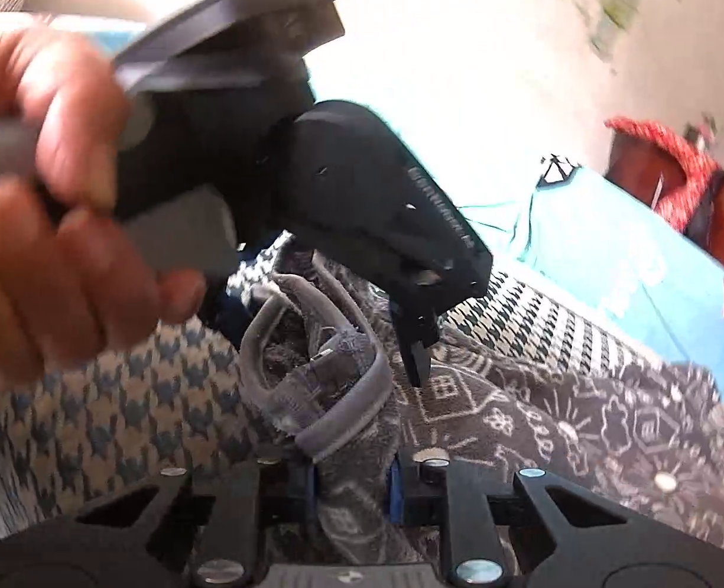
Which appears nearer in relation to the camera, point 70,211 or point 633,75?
point 70,211

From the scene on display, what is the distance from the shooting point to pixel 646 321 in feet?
1.633

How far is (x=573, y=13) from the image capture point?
1176 mm

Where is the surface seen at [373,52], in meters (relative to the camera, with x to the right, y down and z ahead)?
(0.034, -0.647, 1.054)

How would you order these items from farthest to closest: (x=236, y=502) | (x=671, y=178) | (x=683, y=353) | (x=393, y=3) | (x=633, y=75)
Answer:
(x=633, y=75) > (x=671, y=178) > (x=393, y=3) > (x=683, y=353) > (x=236, y=502)

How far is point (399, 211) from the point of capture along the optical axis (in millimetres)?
129

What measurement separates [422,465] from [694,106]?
8.515 ft

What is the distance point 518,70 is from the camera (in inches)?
48.77

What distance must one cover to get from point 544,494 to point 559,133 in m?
1.666

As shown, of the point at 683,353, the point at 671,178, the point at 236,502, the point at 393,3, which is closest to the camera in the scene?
the point at 236,502

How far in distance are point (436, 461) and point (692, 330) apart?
1.890ft

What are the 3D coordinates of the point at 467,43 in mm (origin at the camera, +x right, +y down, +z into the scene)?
(311, -747, 1128)

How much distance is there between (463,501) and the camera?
7.4 cm

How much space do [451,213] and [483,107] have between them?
133.0 centimetres

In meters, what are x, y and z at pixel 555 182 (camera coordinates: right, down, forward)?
(0.257, -0.153, 0.536)

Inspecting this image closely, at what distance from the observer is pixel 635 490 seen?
18.3 cm

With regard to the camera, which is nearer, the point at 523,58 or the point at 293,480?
the point at 293,480

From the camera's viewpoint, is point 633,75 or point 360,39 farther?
point 633,75

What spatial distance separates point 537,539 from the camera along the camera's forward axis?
6.3 centimetres

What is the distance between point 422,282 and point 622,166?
64.12 inches

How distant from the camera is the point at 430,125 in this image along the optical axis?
124.8cm

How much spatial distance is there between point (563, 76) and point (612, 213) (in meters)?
1.111

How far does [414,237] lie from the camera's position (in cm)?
13.4
